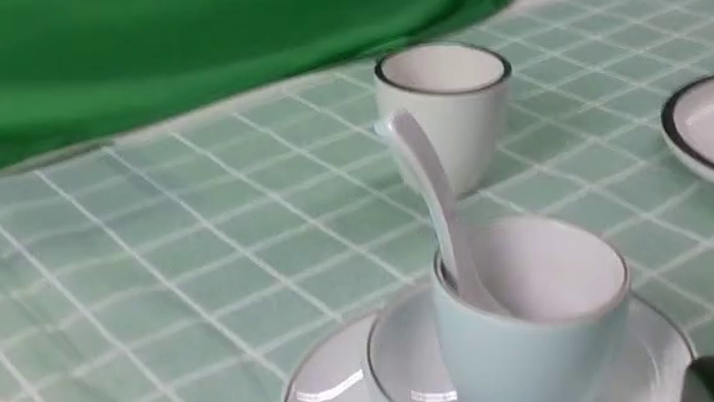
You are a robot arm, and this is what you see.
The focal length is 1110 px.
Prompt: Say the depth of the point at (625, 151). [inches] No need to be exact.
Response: 27 in

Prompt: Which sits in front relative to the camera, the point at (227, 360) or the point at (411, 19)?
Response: The point at (227, 360)

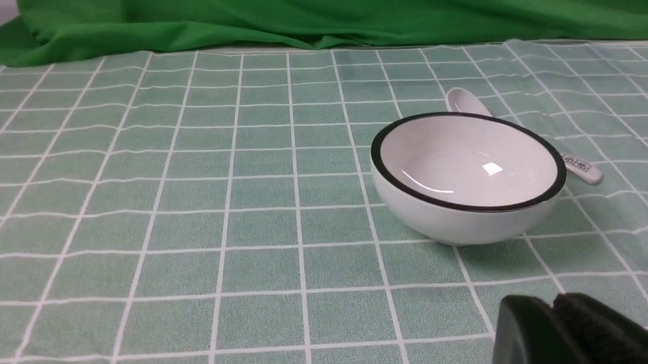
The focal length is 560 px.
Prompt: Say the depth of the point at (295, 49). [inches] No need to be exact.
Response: 24 in

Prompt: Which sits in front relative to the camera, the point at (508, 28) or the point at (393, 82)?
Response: The point at (393, 82)

